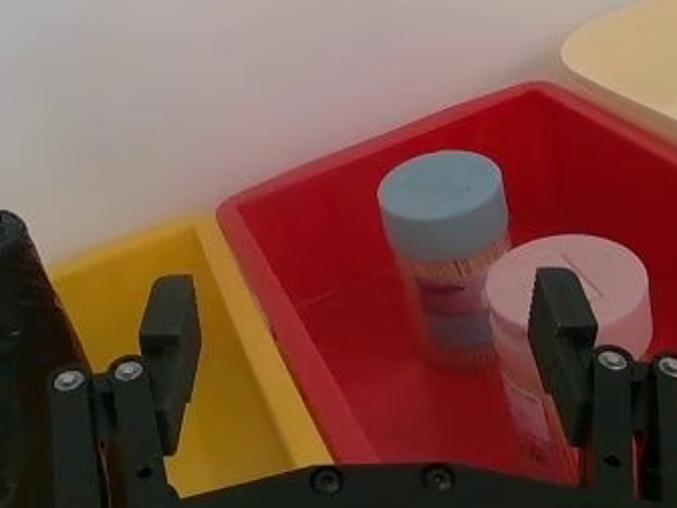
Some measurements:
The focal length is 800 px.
Between the spot at column 194, row 5 and the spot at column 468, row 93, the one closer to the camera is the spot at column 194, row 5.
Between the spot at column 536, row 154 and the spot at column 504, row 464, the one closer to the camera is the spot at column 504, row 464.
The spot at column 587, row 89 lies at roughly 376 millimetres from the camera.
The spot at column 69, row 259 appears at a camera distance of 379 millimetres.
From where the picture was taken, the spot at column 254, row 194 is about 365 millimetres away.
The spot at column 254, row 194 lies at a distance from the spot at column 468, row 93 of about 142 millimetres.
